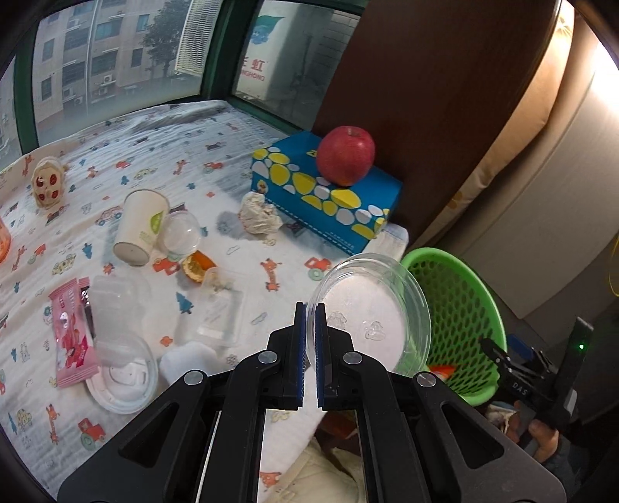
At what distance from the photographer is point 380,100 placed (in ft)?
1.154

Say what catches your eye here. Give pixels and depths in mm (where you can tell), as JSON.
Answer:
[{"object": "pink snack packet", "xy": [72, 333]}, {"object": "red apple", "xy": [345, 155], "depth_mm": 293}, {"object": "green perforated plastic basket", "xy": [460, 306], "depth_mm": 406}, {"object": "blue tissue box", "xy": [325, 194], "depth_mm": 322}, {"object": "crumpled paper ball", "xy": [259, 213], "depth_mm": 310}, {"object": "white paper cup", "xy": [141, 228], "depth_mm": 234}]

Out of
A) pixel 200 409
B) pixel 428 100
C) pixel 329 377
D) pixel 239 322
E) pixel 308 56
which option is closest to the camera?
pixel 200 409

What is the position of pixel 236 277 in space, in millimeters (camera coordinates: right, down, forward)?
(-96, 35, 295)

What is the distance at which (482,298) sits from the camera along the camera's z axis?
1.211 feet

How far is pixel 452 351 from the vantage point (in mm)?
403

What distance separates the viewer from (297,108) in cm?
97.6

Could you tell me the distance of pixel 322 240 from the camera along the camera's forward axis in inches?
14.99

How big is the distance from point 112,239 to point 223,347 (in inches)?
9.00

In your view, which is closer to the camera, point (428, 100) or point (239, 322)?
point (239, 322)

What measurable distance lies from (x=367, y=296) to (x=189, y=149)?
479mm

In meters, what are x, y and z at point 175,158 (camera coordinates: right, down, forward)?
(-0.279, -0.189, 0.408)

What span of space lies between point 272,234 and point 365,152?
0.591 feet

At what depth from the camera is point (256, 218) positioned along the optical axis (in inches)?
12.31

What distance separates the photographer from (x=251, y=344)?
24.7cm

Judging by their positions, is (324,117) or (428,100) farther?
(324,117)

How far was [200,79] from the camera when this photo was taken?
0.576m

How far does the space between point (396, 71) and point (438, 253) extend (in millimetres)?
330
